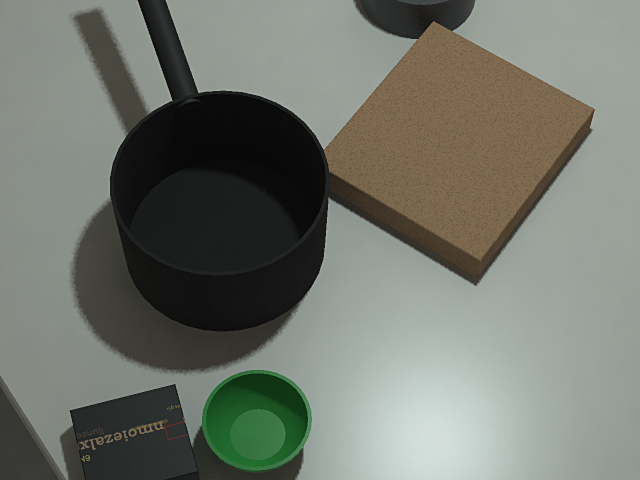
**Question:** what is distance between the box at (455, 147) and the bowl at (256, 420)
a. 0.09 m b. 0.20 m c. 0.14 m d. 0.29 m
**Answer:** d.

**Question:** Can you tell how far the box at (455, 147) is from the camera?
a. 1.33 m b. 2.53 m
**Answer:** a.

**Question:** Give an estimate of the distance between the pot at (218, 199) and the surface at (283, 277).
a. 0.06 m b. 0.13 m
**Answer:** b.

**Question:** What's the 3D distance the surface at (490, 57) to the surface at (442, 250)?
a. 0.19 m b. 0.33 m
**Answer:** a.

